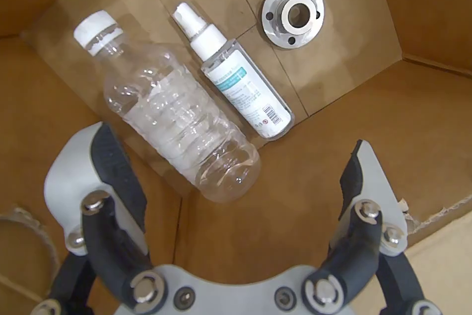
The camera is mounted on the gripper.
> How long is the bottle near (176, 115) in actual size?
8 inches.
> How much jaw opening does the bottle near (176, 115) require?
3 inches.
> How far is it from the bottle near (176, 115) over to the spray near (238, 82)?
2 inches.
